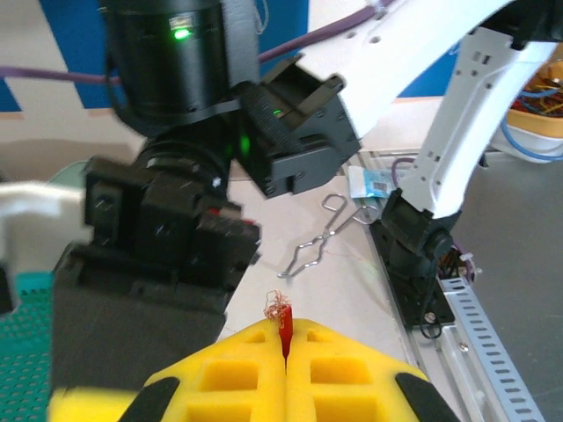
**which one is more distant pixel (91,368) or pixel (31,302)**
pixel (31,302)

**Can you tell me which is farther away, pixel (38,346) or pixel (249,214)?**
pixel (249,214)

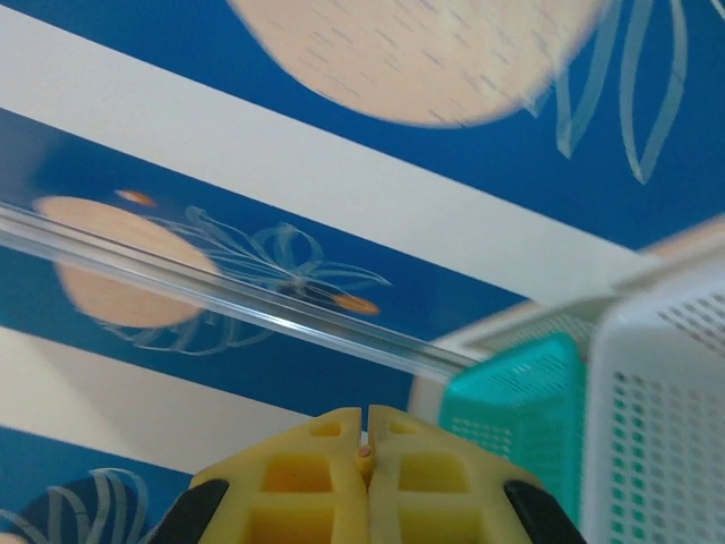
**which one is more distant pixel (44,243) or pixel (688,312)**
pixel (44,243)

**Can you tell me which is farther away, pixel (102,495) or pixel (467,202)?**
pixel (102,495)

